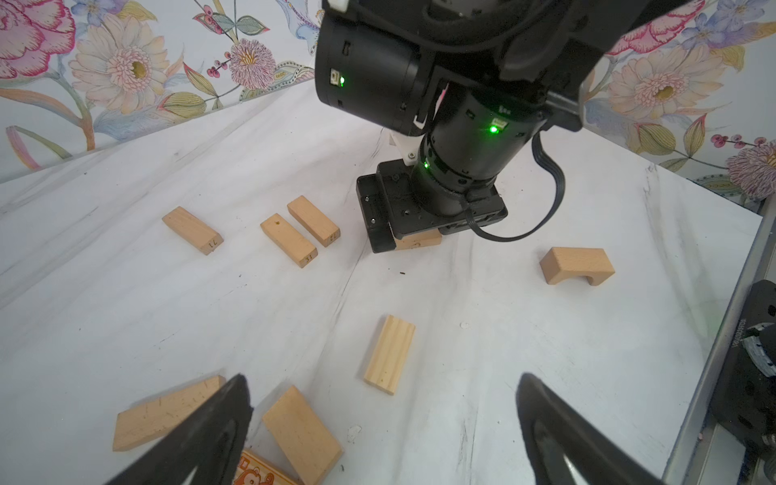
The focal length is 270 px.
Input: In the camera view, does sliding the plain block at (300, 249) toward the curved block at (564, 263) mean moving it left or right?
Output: right
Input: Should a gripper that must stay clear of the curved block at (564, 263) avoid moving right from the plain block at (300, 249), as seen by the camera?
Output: yes
